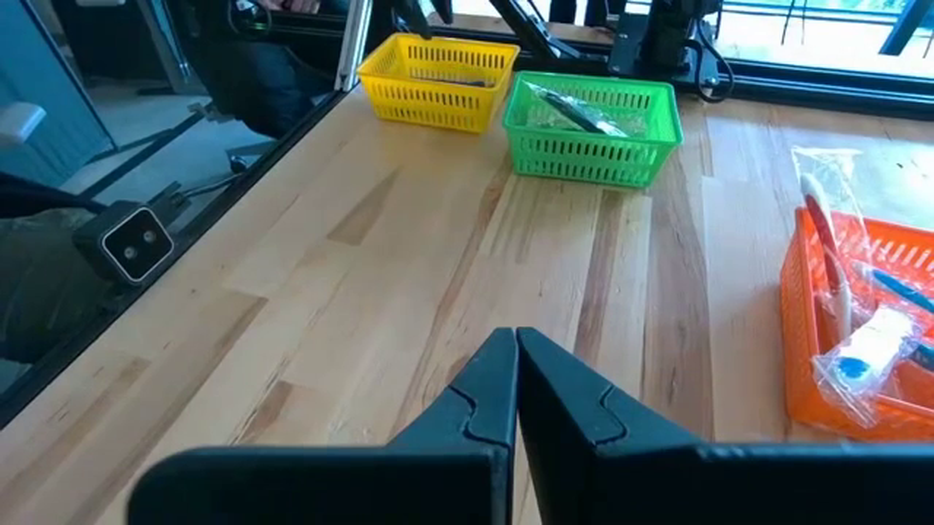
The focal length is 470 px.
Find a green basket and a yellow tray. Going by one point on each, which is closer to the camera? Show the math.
Green basket: at (562, 153), depth ≈ 42.5 cm
Yellow tray: at (440, 104), depth ≈ 49.4 cm
Depths: 42.5 < 49.4
Closer to the camera: green basket
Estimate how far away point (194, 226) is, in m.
0.39
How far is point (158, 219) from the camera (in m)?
0.36
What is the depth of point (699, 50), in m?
0.56
